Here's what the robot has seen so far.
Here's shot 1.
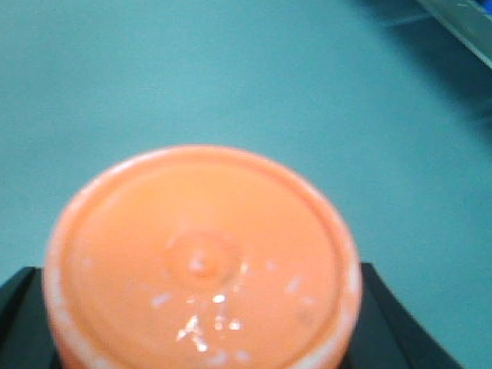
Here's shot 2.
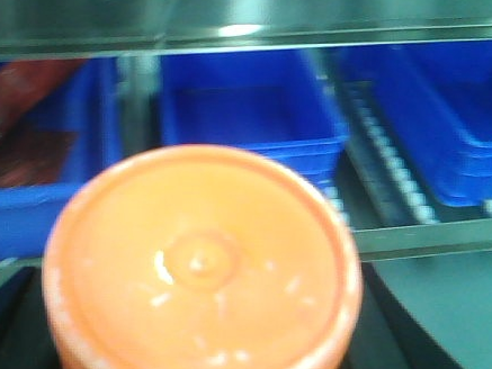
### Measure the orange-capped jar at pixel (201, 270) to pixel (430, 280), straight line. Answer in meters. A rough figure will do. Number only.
1.4

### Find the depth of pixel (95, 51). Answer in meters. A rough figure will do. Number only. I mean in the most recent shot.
0.6

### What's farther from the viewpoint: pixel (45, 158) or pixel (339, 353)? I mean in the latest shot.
pixel (45, 158)

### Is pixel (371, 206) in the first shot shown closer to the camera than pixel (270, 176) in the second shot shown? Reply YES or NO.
NO.

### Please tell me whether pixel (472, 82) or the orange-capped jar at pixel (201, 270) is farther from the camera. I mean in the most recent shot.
pixel (472, 82)

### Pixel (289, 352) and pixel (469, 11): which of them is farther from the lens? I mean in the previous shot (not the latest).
pixel (469, 11)

